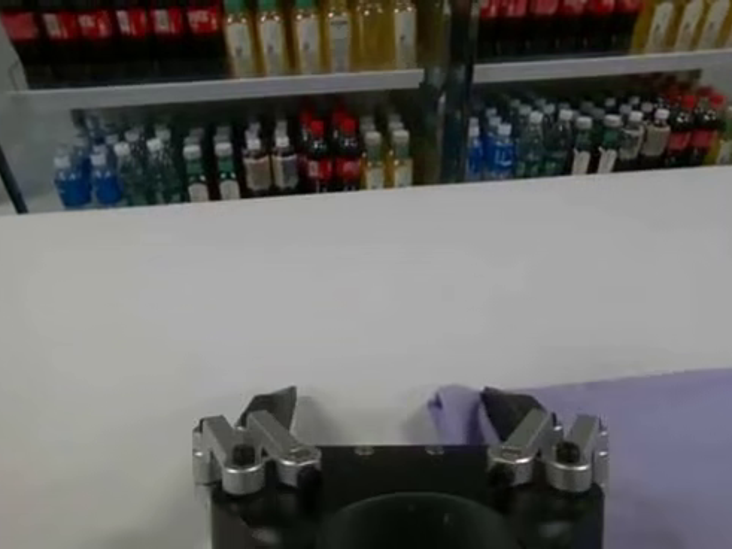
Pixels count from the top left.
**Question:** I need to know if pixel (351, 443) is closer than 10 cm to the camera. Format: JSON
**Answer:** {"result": false}

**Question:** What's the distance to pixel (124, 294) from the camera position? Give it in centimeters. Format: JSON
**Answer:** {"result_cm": 30.0}

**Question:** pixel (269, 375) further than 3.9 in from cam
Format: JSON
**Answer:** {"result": true}

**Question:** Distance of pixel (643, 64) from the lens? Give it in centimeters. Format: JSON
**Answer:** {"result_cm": 120.5}

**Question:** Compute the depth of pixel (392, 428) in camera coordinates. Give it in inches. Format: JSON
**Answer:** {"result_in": 8.5}

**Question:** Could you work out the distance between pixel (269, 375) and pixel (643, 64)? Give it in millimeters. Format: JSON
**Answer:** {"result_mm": 1327}

